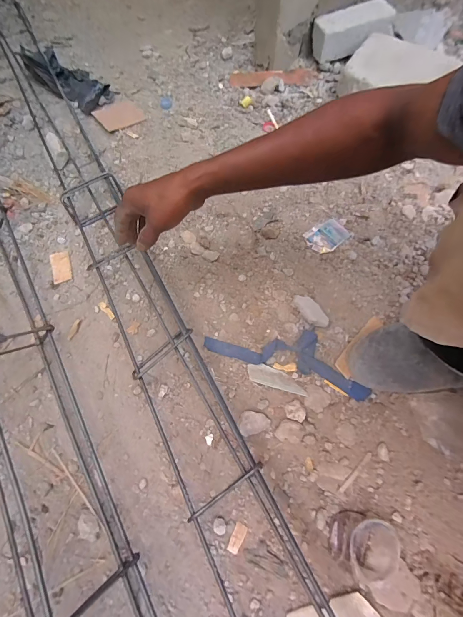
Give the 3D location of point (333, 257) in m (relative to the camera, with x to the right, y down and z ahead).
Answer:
(0.202, -0.104, 0.612)

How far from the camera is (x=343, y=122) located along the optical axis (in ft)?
1.00

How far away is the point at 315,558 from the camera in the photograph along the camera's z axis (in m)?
0.44

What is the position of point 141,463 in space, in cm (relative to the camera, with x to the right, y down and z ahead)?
(-13.5, 23.1, 47.8)

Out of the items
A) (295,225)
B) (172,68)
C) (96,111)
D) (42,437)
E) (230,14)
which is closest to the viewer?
(42,437)

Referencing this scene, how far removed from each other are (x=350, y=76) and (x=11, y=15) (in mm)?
1059

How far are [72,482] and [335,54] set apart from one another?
1.09 metres

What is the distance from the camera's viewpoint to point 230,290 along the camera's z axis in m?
0.60

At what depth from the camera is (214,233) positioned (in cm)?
64.1

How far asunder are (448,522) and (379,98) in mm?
552

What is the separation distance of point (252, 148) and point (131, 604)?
0.58m

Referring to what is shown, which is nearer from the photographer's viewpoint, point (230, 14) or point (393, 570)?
point (393, 570)

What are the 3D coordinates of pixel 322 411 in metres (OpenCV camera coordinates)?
(0.146, 0.162, 0.509)

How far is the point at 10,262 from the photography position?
0.59m

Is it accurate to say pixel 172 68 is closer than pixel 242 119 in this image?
No

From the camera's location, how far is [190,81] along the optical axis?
2.746 ft

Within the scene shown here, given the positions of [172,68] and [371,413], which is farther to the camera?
[172,68]

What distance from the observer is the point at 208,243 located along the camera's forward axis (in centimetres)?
62.9

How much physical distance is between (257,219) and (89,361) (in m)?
0.43

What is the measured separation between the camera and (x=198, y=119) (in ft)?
2.53

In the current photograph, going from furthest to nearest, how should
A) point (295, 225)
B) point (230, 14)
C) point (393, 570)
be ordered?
1. point (230, 14)
2. point (295, 225)
3. point (393, 570)

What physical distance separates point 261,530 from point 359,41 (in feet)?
3.51

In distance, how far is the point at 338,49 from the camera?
0.76 metres
